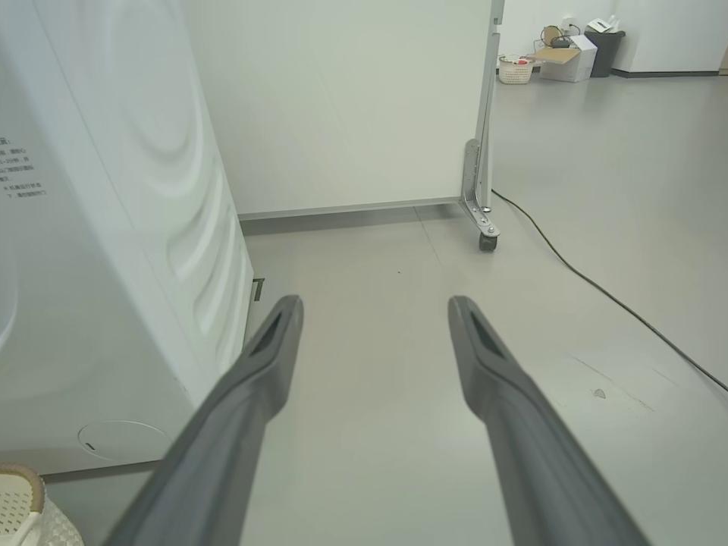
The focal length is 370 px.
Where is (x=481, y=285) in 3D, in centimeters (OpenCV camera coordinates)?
(25.9, 2.8, 82.3)

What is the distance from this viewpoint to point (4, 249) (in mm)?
298

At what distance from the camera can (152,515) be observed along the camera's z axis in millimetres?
51

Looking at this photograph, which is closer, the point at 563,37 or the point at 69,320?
the point at 69,320

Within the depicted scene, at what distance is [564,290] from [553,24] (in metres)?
2.663

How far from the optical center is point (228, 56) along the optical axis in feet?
2.407

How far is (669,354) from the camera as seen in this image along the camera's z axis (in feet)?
2.119

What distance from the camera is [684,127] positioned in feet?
5.307

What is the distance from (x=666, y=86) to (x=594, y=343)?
2443 mm

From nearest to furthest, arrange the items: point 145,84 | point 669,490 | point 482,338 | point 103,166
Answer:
point 482,338 < point 103,166 < point 145,84 < point 669,490

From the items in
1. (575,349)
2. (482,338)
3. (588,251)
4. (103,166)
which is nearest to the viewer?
(482,338)

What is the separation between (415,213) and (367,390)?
2.012 feet

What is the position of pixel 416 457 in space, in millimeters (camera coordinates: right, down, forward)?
(73, 256, 518)

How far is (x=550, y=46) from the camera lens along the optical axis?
2.568m

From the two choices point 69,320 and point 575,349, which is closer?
point 69,320

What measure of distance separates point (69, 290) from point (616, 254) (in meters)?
1.035

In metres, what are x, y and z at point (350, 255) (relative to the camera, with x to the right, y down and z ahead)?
(-0.033, -0.044, 0.925)

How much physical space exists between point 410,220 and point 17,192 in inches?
34.86

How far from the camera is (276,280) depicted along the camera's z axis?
33.61 inches

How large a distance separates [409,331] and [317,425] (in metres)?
0.251

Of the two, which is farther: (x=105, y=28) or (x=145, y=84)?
(x=145, y=84)

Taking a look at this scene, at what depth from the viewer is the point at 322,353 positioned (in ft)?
2.217

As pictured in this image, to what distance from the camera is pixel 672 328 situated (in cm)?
69.6
